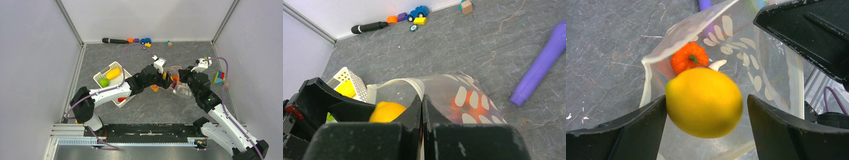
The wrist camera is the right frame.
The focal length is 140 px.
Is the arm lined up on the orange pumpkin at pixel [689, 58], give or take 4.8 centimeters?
no
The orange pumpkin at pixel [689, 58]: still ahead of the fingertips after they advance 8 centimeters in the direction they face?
yes
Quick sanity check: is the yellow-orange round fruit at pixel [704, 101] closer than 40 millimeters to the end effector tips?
yes
